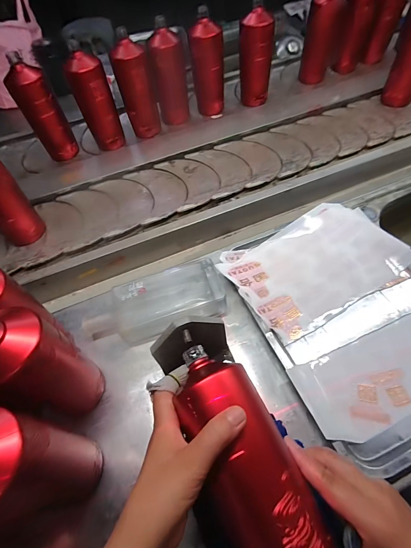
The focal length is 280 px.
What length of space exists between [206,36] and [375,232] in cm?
56.9

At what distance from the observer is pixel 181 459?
0.738ft

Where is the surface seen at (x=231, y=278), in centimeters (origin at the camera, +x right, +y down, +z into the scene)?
(4.5, 0.7, 48.1)

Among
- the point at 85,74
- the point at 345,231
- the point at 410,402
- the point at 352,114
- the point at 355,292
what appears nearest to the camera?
the point at 410,402

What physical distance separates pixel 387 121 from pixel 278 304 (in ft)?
1.937

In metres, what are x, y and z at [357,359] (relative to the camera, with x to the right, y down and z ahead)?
(0.218, 0.123, 0.407)

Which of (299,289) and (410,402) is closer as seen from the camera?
(410,402)

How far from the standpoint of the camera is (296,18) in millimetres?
1139

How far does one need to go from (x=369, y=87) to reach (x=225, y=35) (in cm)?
65.0

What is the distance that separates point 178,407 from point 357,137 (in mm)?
711

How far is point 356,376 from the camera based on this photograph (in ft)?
1.293

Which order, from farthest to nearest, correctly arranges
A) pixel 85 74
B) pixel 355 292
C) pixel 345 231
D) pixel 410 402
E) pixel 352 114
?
1. pixel 352 114
2. pixel 85 74
3. pixel 345 231
4. pixel 355 292
5. pixel 410 402

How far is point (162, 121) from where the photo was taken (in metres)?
0.773

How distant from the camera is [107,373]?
1.430 ft

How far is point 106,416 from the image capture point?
0.398m

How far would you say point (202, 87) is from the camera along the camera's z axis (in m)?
0.724

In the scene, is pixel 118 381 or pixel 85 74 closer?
pixel 118 381

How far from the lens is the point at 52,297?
53.4 centimetres

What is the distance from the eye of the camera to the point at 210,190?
0.605m

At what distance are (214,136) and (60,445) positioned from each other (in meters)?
0.704

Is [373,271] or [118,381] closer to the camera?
[118,381]

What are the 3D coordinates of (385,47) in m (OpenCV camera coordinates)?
(0.535, -0.673, 0.842)

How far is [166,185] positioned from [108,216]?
0.464 ft
